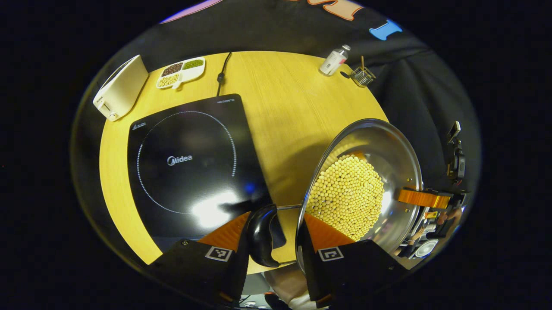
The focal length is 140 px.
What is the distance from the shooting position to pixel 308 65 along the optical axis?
1.403ft

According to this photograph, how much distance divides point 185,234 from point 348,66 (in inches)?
39.91

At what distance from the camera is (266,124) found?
1.003ft

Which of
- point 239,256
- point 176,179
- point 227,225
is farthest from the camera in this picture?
point 176,179

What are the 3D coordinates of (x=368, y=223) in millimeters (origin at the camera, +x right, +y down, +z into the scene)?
(176, 146, 195)

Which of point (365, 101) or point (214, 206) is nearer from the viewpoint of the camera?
point (214, 206)

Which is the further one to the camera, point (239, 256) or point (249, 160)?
point (249, 160)

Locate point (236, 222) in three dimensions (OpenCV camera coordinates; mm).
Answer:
(-41, 74, 119)

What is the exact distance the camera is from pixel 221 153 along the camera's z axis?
21.7 centimetres

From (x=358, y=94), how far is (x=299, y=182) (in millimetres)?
522

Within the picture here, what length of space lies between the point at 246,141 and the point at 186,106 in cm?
15.6

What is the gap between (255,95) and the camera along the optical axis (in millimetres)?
321

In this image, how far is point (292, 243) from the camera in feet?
0.79

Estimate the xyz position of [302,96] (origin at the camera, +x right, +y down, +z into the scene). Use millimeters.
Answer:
(73, -203, 362)

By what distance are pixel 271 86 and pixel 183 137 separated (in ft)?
0.91

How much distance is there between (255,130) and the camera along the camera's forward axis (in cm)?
29.4

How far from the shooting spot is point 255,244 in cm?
9.9

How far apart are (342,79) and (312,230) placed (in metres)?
0.65

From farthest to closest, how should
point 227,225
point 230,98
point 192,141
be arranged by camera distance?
point 230,98 → point 192,141 → point 227,225

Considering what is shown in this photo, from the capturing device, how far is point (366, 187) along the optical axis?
0.21 m

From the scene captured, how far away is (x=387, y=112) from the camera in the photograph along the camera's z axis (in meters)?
0.76

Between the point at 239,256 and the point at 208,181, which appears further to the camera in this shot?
the point at 208,181

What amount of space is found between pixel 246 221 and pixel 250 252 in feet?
0.12
